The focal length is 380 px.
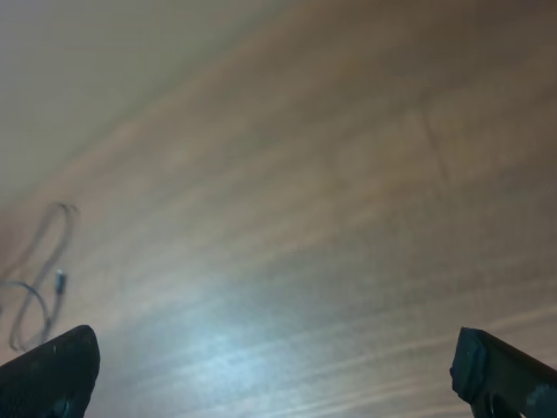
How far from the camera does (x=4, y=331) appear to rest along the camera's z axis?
655mm

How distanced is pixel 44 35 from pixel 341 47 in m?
0.437

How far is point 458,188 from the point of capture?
331mm

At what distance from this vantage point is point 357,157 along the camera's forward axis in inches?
15.76

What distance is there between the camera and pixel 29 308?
25.15 inches

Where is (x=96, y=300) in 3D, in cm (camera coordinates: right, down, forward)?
(-26.3, 13.2, 54.7)

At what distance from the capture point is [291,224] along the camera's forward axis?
1.356 feet

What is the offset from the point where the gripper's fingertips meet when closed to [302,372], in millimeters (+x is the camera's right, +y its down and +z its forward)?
(21, 115, 249)

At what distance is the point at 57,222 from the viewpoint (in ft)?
2.297

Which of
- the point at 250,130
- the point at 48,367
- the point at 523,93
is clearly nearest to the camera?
the point at 48,367

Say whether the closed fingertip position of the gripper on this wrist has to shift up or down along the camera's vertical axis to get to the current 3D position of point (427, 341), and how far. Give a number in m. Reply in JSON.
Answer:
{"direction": "down", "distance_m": 0.072}

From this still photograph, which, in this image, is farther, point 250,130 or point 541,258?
point 250,130

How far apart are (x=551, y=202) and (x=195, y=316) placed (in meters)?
0.367

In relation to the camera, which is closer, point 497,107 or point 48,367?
point 48,367

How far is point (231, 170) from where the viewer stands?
0.499 meters

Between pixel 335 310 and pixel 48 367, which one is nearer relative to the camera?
pixel 48 367

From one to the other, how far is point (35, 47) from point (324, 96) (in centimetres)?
45.1

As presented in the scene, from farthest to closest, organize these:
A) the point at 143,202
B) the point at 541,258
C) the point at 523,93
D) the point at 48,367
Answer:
1. the point at 143,202
2. the point at 523,93
3. the point at 541,258
4. the point at 48,367

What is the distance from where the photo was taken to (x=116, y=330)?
50.0cm

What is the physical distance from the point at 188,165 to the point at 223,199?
10.3cm

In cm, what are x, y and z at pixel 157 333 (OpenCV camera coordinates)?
(-14.7, 15.2, 45.8)

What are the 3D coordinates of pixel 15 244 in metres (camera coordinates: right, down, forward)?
(-0.531, 0.071, 0.759)

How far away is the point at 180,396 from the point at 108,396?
0.396ft

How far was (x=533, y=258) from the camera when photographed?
0.282 meters

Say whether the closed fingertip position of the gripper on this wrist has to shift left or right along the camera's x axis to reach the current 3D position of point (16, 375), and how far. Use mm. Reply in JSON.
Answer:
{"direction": "left", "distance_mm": 48}

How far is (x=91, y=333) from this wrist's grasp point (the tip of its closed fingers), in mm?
46

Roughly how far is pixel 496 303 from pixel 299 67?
0.368 m
